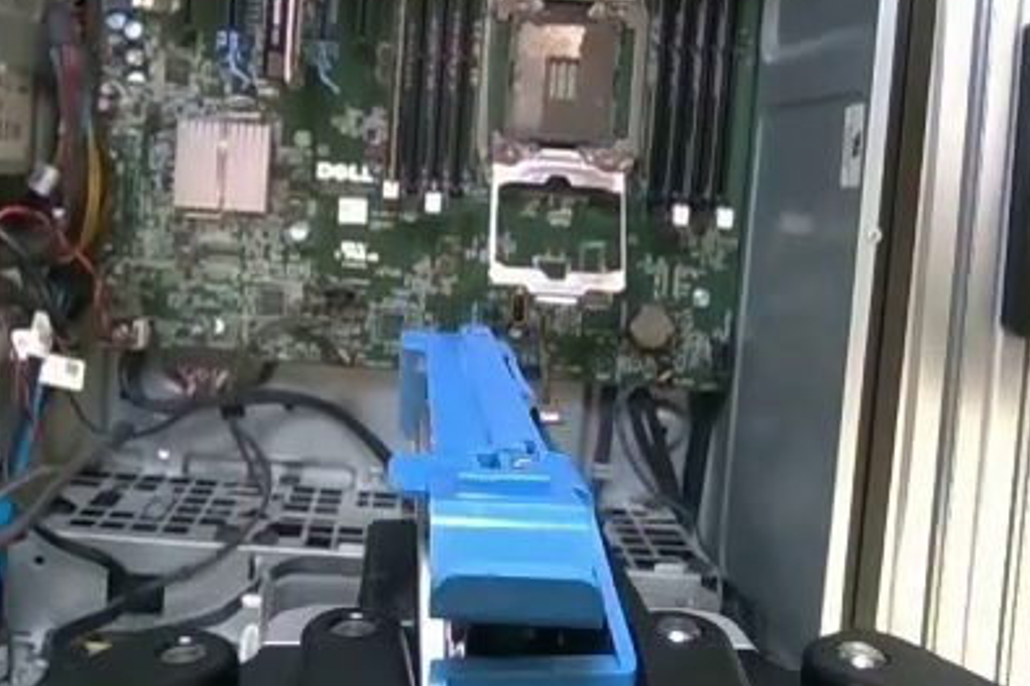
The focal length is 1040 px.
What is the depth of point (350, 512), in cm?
48.3
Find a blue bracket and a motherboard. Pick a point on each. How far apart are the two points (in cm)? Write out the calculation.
Blue bracket: pixel (517, 556), depth ~ 11.4 cm
Motherboard: pixel (431, 9), depth ~ 49.4 cm
Offset across the image ~ 14.8 cm
Depth offset = 49.4 - 11.4 = 38.0 cm
Straight-line distance = sqrt(offset across the image**2 + depth offset**2) = sqrt(14.8**2 + 38.0**2) = 40.8 cm
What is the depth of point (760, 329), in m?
0.47
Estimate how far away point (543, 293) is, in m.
0.50
